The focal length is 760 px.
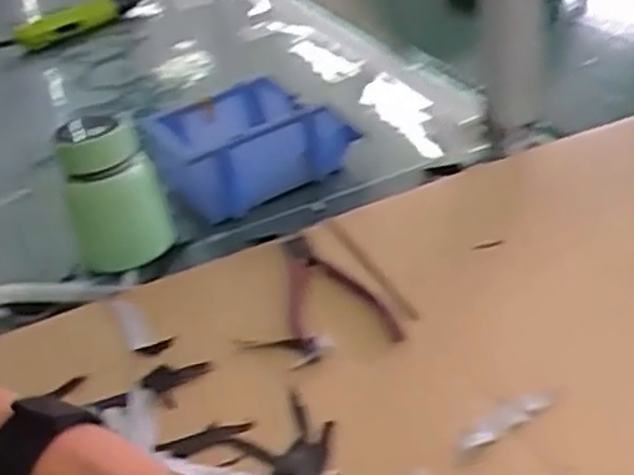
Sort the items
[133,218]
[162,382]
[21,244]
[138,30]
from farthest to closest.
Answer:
[138,30] > [21,244] > [133,218] > [162,382]

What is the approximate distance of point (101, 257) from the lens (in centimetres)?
63.8

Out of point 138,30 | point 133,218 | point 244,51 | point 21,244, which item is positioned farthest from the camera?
point 138,30

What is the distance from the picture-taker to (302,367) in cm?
49.2

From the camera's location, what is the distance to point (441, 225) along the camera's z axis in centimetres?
59.0

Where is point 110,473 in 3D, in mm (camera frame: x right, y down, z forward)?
(-78, 88, 284)

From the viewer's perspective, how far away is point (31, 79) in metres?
1.190

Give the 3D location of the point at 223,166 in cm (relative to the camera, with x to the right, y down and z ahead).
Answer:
(-8.2, -6.2, 66.8)

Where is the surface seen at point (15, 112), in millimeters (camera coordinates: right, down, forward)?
(-489, -202, 1221)

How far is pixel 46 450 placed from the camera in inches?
11.37

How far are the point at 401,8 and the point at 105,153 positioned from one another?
95.6cm

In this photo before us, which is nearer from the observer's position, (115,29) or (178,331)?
(178,331)

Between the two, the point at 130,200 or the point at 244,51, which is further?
the point at 244,51

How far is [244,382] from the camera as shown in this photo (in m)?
0.493

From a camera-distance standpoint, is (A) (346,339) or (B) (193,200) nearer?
(A) (346,339)

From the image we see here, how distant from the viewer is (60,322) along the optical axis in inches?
22.76

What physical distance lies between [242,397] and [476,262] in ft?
0.686

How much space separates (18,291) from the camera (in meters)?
0.620

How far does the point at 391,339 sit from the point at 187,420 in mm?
143

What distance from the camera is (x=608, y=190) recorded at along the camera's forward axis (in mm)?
576

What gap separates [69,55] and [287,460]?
0.926 metres

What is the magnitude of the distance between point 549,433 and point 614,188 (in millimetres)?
229

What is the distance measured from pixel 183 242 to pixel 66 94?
561 millimetres
